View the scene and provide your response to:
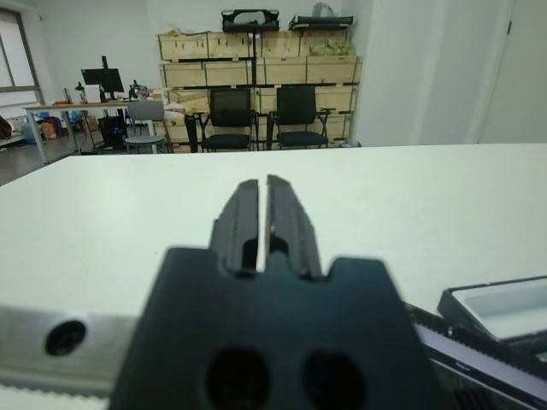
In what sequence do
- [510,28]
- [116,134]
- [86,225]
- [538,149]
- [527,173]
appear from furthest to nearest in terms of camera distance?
[116,134], [510,28], [538,149], [527,173], [86,225]

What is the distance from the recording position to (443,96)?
2473 millimetres

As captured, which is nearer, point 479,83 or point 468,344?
point 468,344

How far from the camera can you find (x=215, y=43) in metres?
2.776

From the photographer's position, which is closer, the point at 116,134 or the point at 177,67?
the point at 177,67

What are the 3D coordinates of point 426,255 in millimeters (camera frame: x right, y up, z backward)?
(177, -53, -268)

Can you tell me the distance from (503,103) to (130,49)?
4355 millimetres

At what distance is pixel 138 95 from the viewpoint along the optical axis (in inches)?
122.91

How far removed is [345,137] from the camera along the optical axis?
303.4 cm

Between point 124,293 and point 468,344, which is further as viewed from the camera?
point 124,293

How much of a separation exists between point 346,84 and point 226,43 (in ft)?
4.639

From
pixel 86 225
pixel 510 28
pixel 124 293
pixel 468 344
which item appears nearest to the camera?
pixel 468 344

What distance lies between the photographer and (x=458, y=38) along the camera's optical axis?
2.241m

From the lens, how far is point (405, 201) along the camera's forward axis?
385mm

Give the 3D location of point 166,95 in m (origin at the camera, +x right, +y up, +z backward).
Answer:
(-1.116, 1.317, -2.973)

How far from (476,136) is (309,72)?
1.836 m

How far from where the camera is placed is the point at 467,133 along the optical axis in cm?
252.1

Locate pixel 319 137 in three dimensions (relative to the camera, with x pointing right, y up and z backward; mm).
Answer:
(620, 739, -2674)

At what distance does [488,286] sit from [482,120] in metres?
3.130

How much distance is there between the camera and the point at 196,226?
1.118ft

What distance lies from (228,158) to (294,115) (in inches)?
92.82

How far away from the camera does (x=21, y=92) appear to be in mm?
3717
